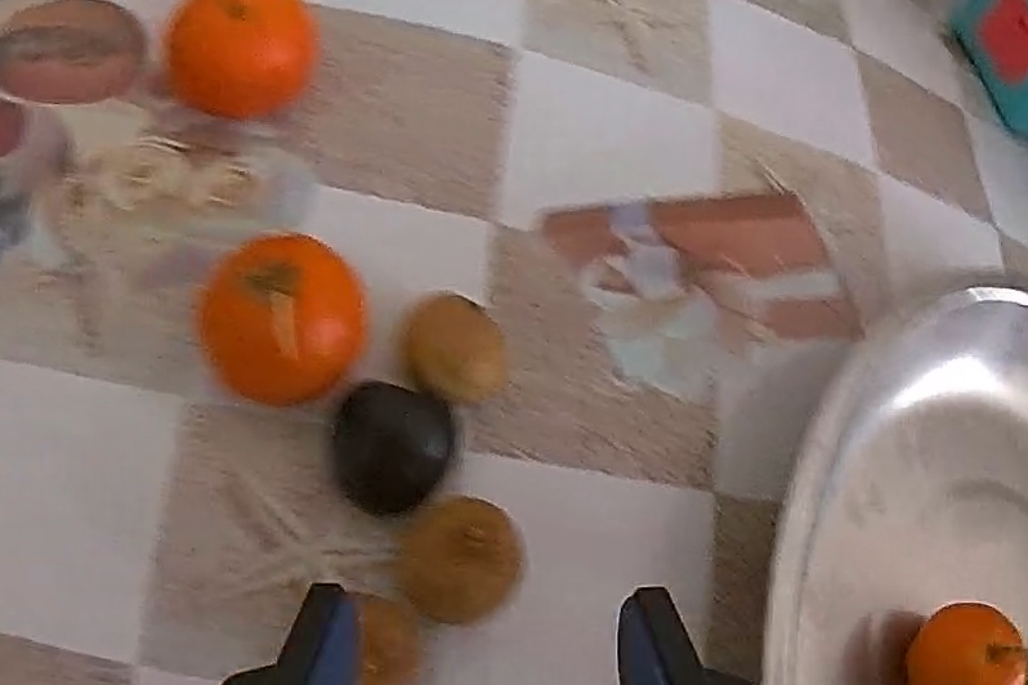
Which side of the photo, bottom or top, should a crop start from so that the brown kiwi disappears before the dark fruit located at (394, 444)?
bottom
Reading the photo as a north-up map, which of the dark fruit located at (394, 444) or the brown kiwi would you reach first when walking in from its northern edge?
the dark fruit
